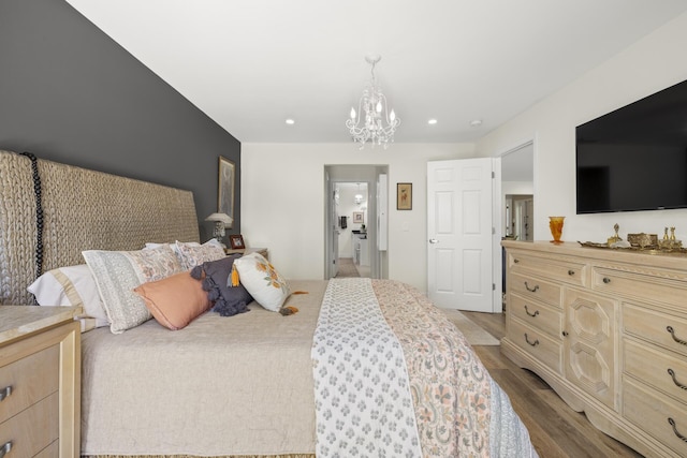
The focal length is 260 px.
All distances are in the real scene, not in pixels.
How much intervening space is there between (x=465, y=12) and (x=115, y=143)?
2.44 metres

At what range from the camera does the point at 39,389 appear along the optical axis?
2.73 feet

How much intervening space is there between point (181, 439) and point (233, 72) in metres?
2.45

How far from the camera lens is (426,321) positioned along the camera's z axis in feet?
4.24

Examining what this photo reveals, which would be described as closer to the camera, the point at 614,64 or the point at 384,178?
the point at 614,64

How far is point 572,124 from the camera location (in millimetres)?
2281

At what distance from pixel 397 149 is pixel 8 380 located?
13.6 feet

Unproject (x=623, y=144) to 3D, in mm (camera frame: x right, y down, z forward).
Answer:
(1858, -563, 1734)

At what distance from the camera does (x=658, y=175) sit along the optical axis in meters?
1.55

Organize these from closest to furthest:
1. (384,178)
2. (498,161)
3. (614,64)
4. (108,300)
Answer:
1. (108,300)
2. (614,64)
3. (498,161)
4. (384,178)

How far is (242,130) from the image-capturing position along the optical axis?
355cm

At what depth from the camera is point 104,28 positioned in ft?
5.56

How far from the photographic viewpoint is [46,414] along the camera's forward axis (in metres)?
0.85

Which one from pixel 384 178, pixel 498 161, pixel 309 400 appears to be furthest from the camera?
pixel 384 178

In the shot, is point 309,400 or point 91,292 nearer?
point 309,400

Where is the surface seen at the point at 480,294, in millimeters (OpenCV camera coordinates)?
(1858, 889, 3543)

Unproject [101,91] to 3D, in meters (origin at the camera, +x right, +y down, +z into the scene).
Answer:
(-1.60, -0.91, 1.72)

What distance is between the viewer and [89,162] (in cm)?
166

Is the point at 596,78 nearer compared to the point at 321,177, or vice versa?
the point at 596,78

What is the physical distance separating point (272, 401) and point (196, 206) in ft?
8.01

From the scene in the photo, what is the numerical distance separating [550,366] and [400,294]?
1185 mm

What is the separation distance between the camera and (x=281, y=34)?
1.74 meters

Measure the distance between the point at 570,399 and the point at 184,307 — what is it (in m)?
2.38
